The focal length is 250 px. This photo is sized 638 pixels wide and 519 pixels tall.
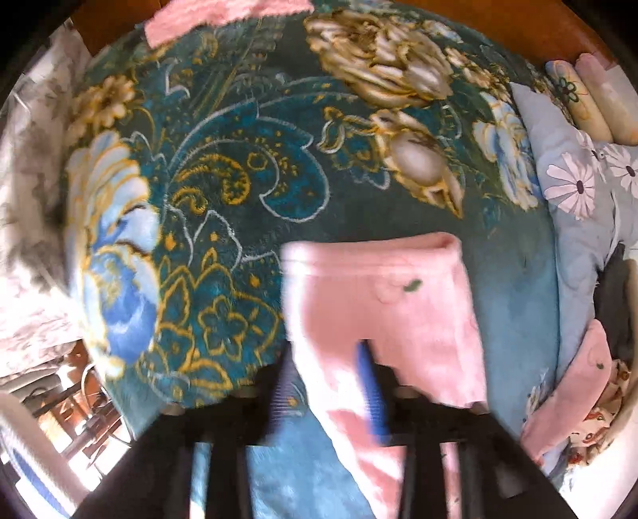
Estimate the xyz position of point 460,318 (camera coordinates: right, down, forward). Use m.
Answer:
(0.131, 0.040, 0.202)

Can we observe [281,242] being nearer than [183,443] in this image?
No

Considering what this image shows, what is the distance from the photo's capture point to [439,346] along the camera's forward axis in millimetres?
196

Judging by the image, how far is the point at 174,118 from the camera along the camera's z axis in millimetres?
151

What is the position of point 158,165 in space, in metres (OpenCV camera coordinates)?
(-0.130, -0.088, 0.150)

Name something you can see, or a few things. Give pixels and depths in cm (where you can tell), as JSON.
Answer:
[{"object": "blanket", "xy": [239, 179]}, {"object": "pink garment", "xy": [379, 295], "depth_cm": 18.5}]

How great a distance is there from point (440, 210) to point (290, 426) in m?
0.243

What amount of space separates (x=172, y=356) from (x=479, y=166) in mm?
375

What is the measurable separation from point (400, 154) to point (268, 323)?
19.5 centimetres

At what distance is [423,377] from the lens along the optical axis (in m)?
0.188

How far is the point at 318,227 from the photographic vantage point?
0.628 feet

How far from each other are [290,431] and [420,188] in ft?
0.821

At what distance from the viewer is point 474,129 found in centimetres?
23.9

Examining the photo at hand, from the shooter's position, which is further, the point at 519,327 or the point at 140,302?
the point at 519,327

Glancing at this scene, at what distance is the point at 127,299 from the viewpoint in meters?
0.141

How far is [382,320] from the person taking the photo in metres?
0.184

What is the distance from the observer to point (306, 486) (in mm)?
178

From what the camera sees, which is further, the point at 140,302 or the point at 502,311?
the point at 502,311
